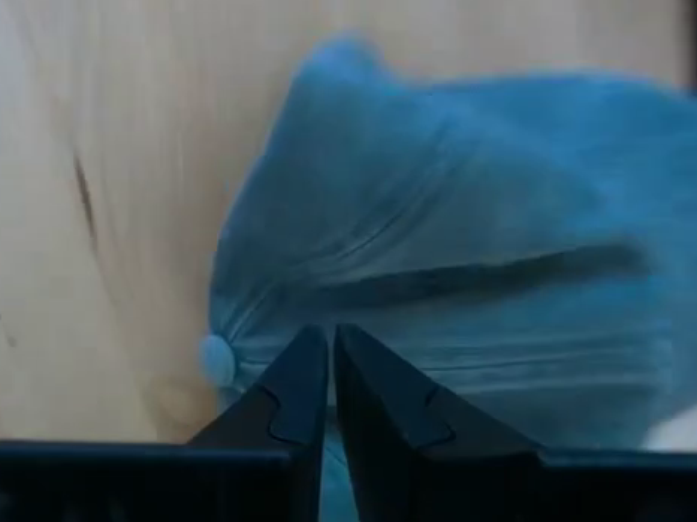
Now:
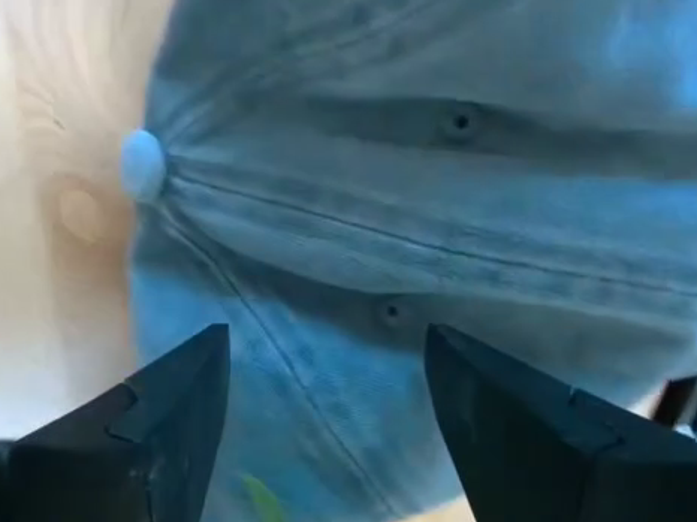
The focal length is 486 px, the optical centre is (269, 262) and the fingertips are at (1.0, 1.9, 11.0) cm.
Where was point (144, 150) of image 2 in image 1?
[217, 348]
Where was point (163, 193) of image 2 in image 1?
[236, 376]
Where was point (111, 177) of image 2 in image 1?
[194, 372]
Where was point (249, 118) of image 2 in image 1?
[282, 311]
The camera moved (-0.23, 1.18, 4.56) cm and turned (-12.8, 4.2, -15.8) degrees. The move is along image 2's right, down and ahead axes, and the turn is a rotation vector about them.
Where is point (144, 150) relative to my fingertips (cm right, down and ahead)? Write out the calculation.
In image 1: (217, 348)
Lens distortion: small
Corrected for the turn = (217, 348) rotated by (12.8, -4.2, 15.8) degrees = (175, 218)
Disparity in y = 218 − 150 = 68 px
Pixels from centre = 218 − 262 = -44 px
Depth = (focal length × move down − pixels from centre × move ahead) / disparity = (486 × 1.18 − (-44) × 4.56) / 68 = (573.48 − (-200.64)) / 68 = 774.12 / 68 = 11.4 cm
Right of the camera = (x − centre x) × depth / focal length = (144 − 269) × 11.4 / 486 = -2.9 cm
Down from the camera = (y − centre y) × depth / focal length = (150 − 262) × 11.4 / 486 = -2.6 cm
Offset = (right, down, depth) − fingertips = (-2.9, -2.6, 11.4) − (1.0, 1.9, 11.0) = (-3.9, -4.5, 0.4) cm
Between the fingers? no
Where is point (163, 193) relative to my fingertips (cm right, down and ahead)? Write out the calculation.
In image 1: (236, 376)
Lens distortion: small
Corrected for the turn = (236, 376) rotated by (12.8, -4.2, 15.8) degrees = (187, 249)
Disparity in y = 249 − 193 = 56 px
Pixels from centre = 249 − 262 = -13 px
Depth = (focal length × move down − pixels from centre × move ahead) / disparity = (486 × 1.18 − (-13) × 4.56) / 56 = (573.48 − (-59.28)) / 56 = 632.76 / 56 = 11.3 cm
Right of the camera = (x − centre x) × depth / focal length = (163 − 269) × 11.3 / 486 = -2.5 cm
Down from the camera = (y − centre y) × depth / focal length = (193 − 262) × 11.3 / 486 = -1.6 cm
Offset = (right, down, depth) − fingertips = (-2.5, -1.6, 11.3) − (1.0, 1.9, 11.0) = (-3.5, -3.5, 0.3) cm
Between the fingers? no
